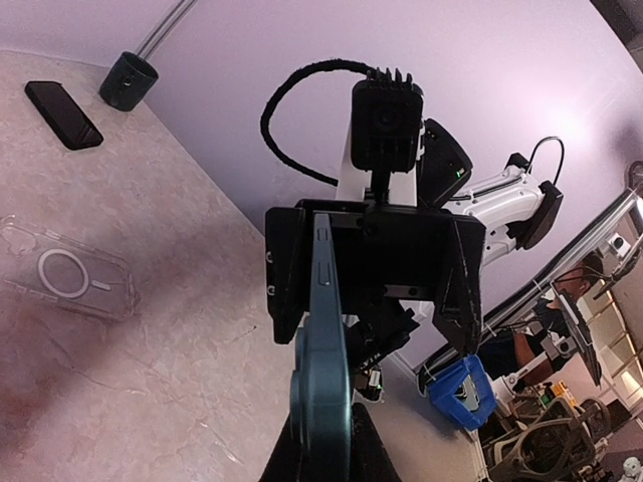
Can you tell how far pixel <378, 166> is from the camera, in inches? ~7.3 in.
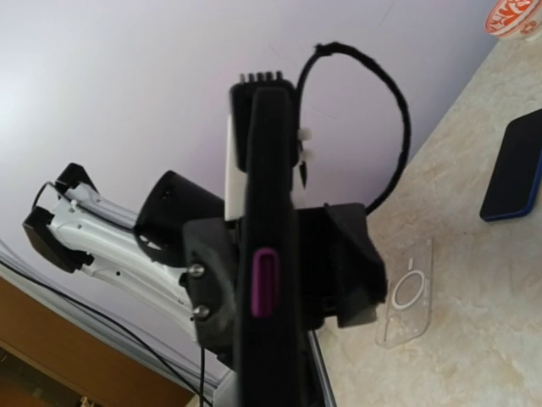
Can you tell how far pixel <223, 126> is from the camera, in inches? ~28.9 in.
